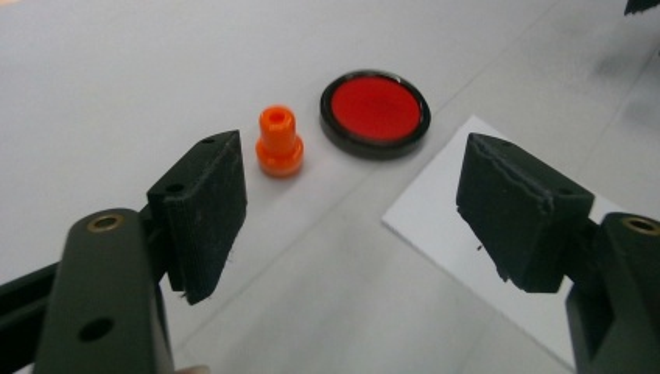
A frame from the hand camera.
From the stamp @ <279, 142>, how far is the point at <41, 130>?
About 14.2 centimetres

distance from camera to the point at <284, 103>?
About 22.1 centimetres

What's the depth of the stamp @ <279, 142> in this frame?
About 17.3 centimetres

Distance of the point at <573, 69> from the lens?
About 26.9 centimetres

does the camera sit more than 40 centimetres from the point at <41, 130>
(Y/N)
N

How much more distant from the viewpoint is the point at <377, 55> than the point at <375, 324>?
About 10.8 centimetres

